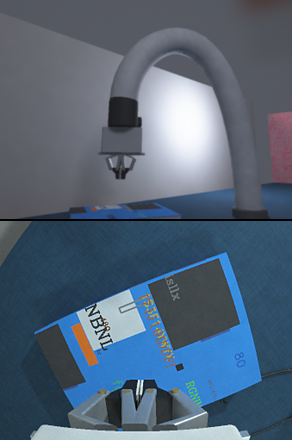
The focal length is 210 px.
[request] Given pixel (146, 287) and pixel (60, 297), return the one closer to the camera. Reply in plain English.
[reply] Pretty sure it's pixel (146, 287).
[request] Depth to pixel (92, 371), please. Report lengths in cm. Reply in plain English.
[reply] Maybe 21.9 centimetres.
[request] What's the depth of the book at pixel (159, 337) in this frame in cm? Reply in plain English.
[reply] Looks like 20.8 centimetres.
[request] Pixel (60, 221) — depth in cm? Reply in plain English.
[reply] The camera is 21.3 centimetres from pixel (60, 221).
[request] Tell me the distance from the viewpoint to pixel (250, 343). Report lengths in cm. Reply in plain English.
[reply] The depth is 20.6 centimetres.
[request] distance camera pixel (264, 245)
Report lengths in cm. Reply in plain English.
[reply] Somewhere near 21.0 centimetres.
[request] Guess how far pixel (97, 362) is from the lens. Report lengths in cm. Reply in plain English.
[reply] It's 21.6 centimetres away.
